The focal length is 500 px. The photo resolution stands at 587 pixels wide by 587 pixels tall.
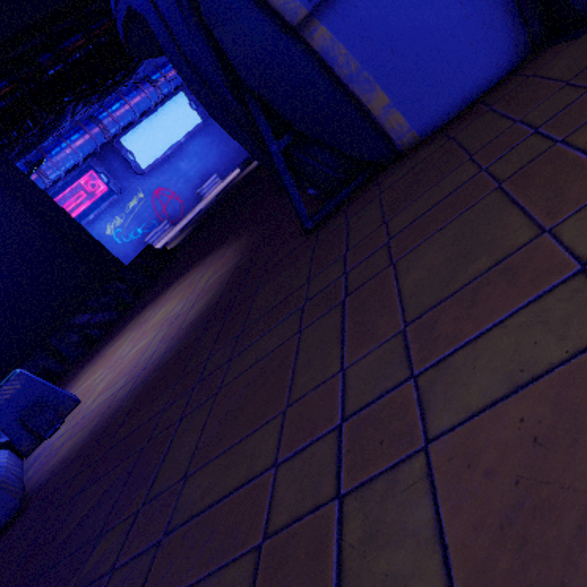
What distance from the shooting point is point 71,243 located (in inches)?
688

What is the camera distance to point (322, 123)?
5479 mm

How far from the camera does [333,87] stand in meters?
5.14

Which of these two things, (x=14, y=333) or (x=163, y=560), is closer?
(x=163, y=560)

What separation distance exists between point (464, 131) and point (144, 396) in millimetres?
4384

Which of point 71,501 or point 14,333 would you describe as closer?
point 71,501

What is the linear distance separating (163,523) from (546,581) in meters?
2.43

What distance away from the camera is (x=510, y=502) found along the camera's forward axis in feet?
4.94

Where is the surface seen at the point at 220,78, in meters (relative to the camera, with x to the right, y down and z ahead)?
(-0.80, -2.41, 5.63)

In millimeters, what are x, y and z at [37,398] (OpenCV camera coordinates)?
(-3959, 1615, 8420)

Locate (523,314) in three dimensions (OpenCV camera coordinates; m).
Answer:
(0.99, 0.09, 2.08)

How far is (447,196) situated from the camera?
3.70 metres

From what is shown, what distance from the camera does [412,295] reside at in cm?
294

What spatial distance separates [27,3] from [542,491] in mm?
22081

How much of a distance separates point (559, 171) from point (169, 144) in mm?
39973

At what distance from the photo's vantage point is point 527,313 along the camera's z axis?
2.06 metres

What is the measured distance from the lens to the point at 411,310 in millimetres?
2829

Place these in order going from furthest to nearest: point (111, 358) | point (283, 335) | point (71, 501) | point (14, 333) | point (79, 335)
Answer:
point (14, 333) → point (79, 335) → point (111, 358) → point (71, 501) → point (283, 335)

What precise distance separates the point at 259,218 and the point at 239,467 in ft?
24.5

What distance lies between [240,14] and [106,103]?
34594 mm

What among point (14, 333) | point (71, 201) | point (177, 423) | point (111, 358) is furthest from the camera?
point (71, 201)

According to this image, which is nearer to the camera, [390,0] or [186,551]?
[186,551]

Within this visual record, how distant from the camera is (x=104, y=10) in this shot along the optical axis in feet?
73.2
